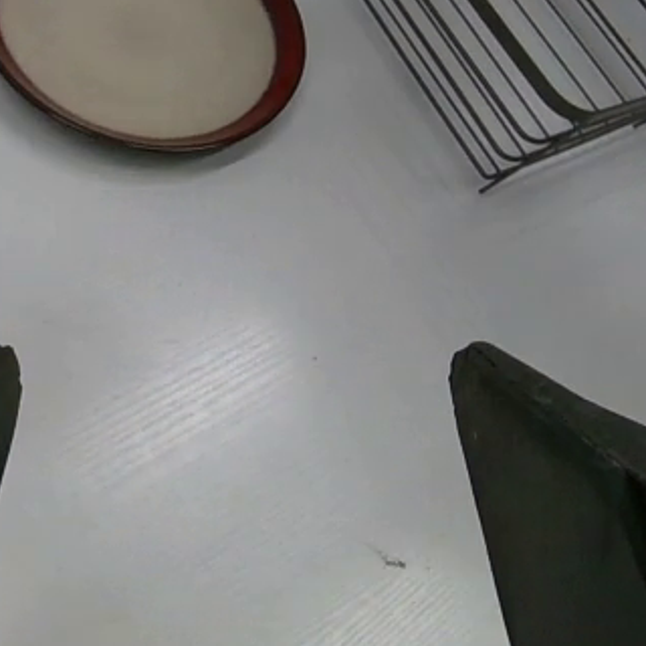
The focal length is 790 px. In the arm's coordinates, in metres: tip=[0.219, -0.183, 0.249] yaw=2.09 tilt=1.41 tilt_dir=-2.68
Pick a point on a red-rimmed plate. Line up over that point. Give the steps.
Red-rimmed plate: pixel (136, 21)
Going straight down, the gripper lands at: (89, 555)
Error right in the picture ≈ -0.005 m, ignoring height (the point only appears right of the landing spot because of the viewpoint)
Error up in the picture ≈ 0.312 m
Picture right, in the arm's axes = (cos(yaw), sin(yaw)) = (cos(2.09), sin(2.09)) = (-0.496, 0.868)
Picture up, in the arm's axes = (-sin(yaw), cos(yaw)) = (-0.868, -0.496)
Move = error right × picture right + error up × picture up = -0.005 × (-0.496, 0.868) + 0.312 × (-0.868, -0.496) = (-0.268, -0.159) m
Goal = tip + move = (0.219, -0.183) + (-0.268, -0.159) = (-0.049, -0.342) m
Distance to move = √((-0.268)² + (-0.159)²) = 0.312 m
Already lined up (within 0.02 m)? 0.312 ≥ 0.02, so no
